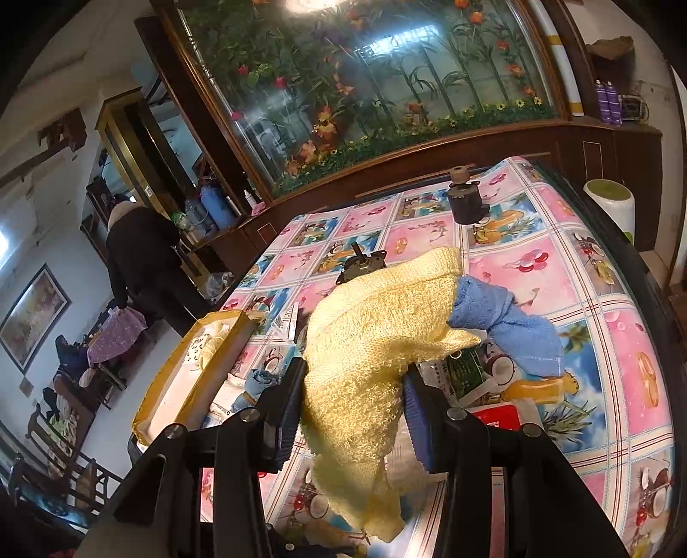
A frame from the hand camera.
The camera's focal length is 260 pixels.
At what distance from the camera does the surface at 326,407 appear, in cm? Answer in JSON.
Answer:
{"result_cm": 9.3}
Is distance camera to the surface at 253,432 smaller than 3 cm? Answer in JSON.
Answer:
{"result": false}
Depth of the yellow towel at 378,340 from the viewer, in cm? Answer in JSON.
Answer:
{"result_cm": 10.4}
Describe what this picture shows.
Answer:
A two-fingered black gripper is at a yellow cloth over a cluttered table with a colorful patterned cover, while a person in dark clothes stands in the room behind.
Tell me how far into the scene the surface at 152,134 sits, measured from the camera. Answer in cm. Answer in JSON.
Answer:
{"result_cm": 158.9}
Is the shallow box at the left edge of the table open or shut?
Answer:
Open at the top
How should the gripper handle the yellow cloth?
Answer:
Grip a bunched fold of the cloth firmly and lift it slowly so it doesn't drag other items along.
